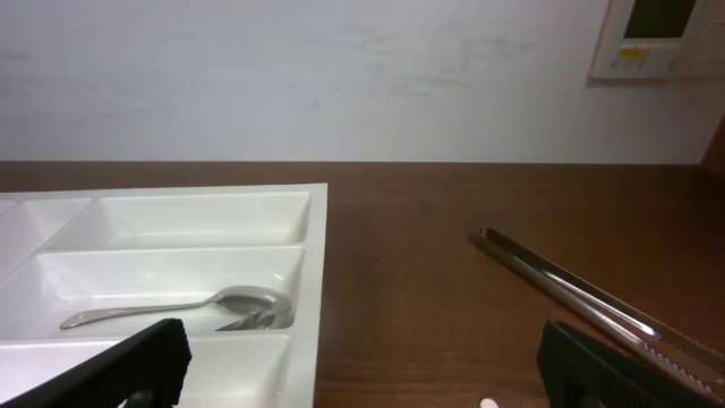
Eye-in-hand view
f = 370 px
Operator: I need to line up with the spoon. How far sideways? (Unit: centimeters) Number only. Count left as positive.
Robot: 9.5
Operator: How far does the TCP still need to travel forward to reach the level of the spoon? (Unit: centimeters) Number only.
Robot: 19.2
